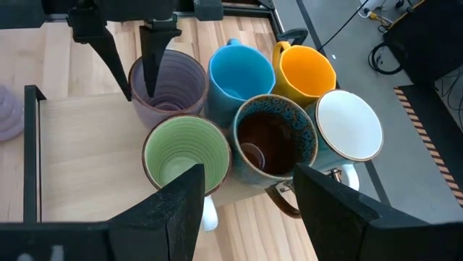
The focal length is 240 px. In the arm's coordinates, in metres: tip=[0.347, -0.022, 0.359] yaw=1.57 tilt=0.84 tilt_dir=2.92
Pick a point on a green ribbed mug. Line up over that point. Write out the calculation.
Green ribbed mug: pixel (187, 156)
Spot straight below the gripper: (197, 220)
Error right in the picture ≈ -0.023 m
Error up in the picture ≈ 0.058 m
Picture right, in the arm's axes = (cos(yaw), sin(yaw)) = (cos(1.57), sin(1.57)) = (0.001, 1.000)
Picture up, in the arm's axes = (-sin(yaw), cos(yaw)) = (-1.000, 0.001)
Move = error right × picture right + error up × picture up = -0.023 × (0.001, 1.000) + 0.058 × (-1.000, 0.001) = (-0.058, -0.023) m
Target = tip + move = (0.347, -0.022) + (-0.058, -0.023) = (0.289, -0.045) m
Length of the move = √((-0.058)² + (-0.023)²) = 0.062 m
Lined up before moving (within 0.02 m)? 0.062 ≥ 0.02, so no
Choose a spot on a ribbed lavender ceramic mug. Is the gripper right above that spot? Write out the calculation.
Ribbed lavender ceramic mug: pixel (168, 86)
Spot straight below the gripper: (197, 220)
Error right in the picture ≈ -0.055 m
Error up in the picture ≈ 0.164 m
Picture right, in the arm's axes = (cos(yaw), sin(yaw)) = (cos(1.57), sin(1.57)) = (0.001, 1.000)
Picture up, in the arm's axes = (-sin(yaw), cos(yaw)) = (-1.000, 0.001)
Move = error right × picture right + error up × picture up = -0.055 × (0.001, 1.000) + 0.164 × (-1.000, 0.001) = (-0.164, -0.055) m
Target = tip + move = (0.347, -0.022) + (-0.164, -0.055) = (0.183, -0.077) m
Length of the move = √((-0.164)² + (-0.055)²) = 0.173 m
Lined up (within 0.02 m)? 0.173 ≥ 0.02, so no
